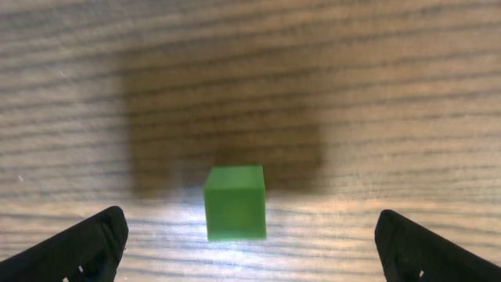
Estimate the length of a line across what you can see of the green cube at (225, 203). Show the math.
Real size: about 2.3 cm
Opposite edges: (204, 204), (265, 202)
Size in pixels = sqrt((265 - 204)^2 + (204 - 202)^2) = 61 px
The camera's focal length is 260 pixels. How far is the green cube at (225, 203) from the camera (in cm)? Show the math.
Distance = focal length * real size / size in pixels = 260 * 2.3 / 61 = 9.8 cm
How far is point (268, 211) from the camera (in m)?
0.135
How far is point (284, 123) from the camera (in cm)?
12.3
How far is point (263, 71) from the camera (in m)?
0.117
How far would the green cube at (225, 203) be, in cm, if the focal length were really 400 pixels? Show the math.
Distance = focal length * real size / size in pixels = 400 * 2.3 / 61 = 15.1 cm
